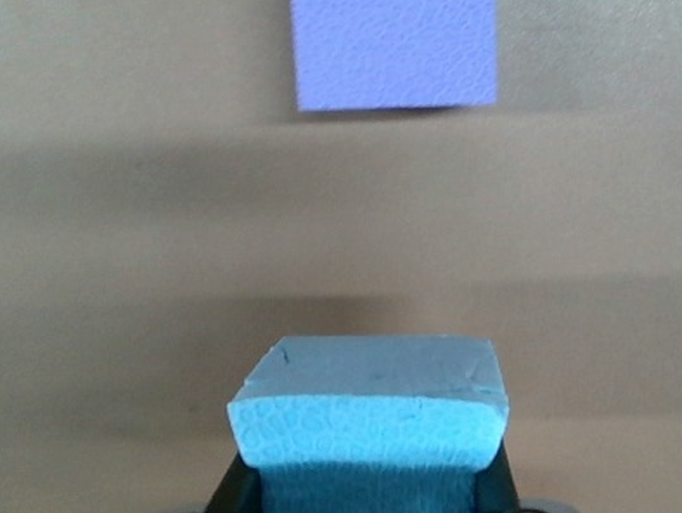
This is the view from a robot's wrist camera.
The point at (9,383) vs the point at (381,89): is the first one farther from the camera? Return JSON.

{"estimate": true}

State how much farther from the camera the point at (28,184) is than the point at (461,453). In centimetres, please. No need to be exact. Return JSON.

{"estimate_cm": 14}

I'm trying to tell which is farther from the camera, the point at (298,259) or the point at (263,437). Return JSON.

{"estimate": "point at (298,259)"}

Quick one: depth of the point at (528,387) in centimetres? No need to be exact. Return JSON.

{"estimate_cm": 27}

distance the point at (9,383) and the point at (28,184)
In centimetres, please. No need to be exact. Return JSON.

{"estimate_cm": 9}

